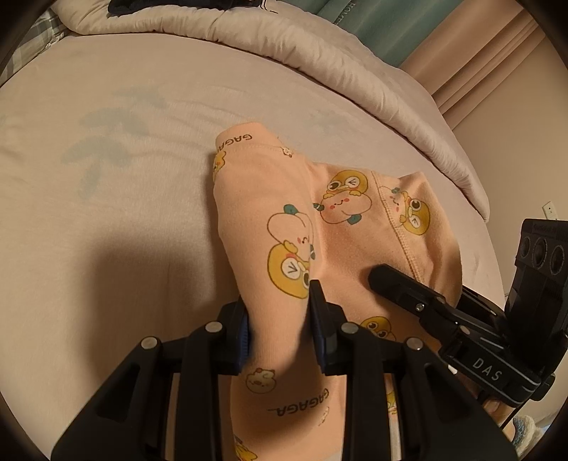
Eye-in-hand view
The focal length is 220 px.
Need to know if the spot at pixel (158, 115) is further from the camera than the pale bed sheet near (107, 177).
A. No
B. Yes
B
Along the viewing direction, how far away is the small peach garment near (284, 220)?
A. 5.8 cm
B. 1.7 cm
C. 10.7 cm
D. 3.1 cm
C
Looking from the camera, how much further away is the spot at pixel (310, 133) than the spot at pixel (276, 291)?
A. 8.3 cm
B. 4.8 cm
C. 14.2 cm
C
